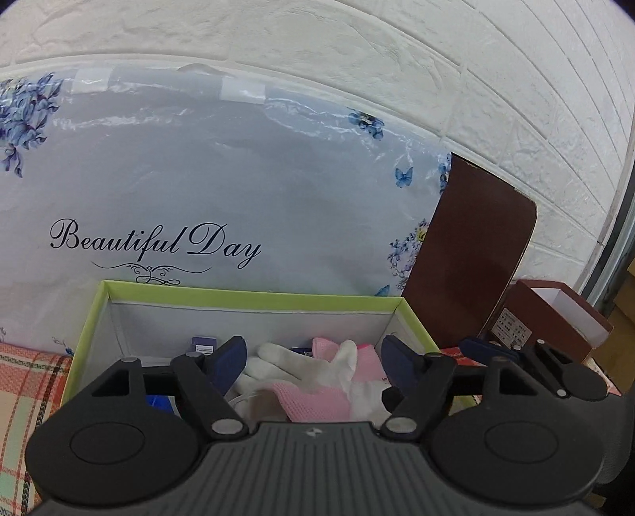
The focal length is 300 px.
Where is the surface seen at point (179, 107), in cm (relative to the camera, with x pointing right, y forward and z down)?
(-8.5, 15.3, -10.2)

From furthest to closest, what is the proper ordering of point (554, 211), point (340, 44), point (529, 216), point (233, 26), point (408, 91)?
1. point (554, 211)
2. point (529, 216)
3. point (408, 91)
4. point (340, 44)
5. point (233, 26)

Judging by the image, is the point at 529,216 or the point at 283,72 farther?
the point at 529,216

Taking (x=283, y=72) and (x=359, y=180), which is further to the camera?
(x=359, y=180)

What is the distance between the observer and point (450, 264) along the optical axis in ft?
1.00

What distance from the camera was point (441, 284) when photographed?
0.32 meters

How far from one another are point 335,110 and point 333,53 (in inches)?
2.04

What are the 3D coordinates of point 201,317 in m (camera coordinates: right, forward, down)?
(-0.094, 0.233, 0.041)

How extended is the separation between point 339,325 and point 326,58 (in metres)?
0.23

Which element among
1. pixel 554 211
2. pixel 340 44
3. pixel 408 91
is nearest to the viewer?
pixel 340 44

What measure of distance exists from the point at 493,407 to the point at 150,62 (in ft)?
0.83

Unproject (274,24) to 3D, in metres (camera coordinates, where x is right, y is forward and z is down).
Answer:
(-0.028, 0.157, -0.175)

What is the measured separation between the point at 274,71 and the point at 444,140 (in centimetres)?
17.2

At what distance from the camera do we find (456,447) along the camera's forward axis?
50 mm

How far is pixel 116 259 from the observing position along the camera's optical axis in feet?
0.62

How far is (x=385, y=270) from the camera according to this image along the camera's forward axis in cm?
27.5

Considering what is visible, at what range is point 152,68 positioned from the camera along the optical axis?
0.14 meters

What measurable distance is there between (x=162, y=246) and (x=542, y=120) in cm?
45.9

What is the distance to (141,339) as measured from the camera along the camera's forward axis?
229 mm

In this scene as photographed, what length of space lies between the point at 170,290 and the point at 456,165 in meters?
0.27

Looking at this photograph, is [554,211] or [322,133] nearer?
[322,133]

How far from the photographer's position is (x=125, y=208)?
17.3 cm

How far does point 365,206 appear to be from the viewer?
0.23 metres
